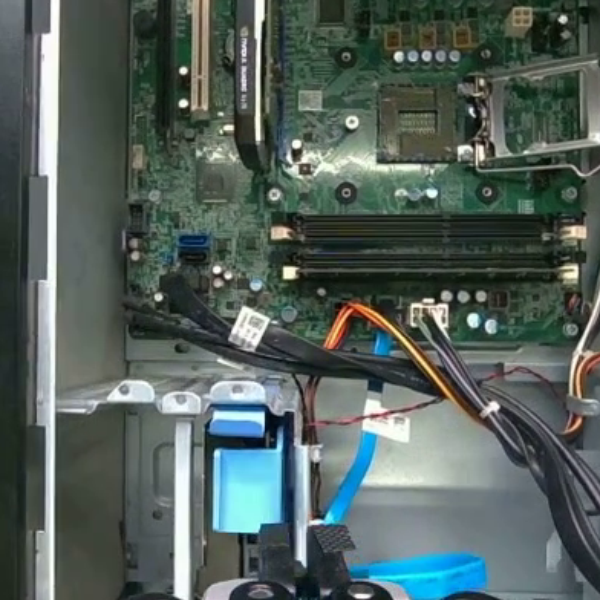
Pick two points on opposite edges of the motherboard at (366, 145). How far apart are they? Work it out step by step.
Actual size ≈ 22.7 cm
Edges: (132, 145), (567, 145)
Size in the image = 567 − 132 = 435 px
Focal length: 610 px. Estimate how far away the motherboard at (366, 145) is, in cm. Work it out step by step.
Depth = focal length × actual size ÷ size in the image = 610 × 22.7 ÷ 435 = 31.8 cm
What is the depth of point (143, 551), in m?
0.347
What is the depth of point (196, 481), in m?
0.198
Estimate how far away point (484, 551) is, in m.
0.340
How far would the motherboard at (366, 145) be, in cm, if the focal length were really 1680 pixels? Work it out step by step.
Depth = focal length × actual size ÷ size in the image = 1680 × 22.7 ÷ 435 = 87.7 cm
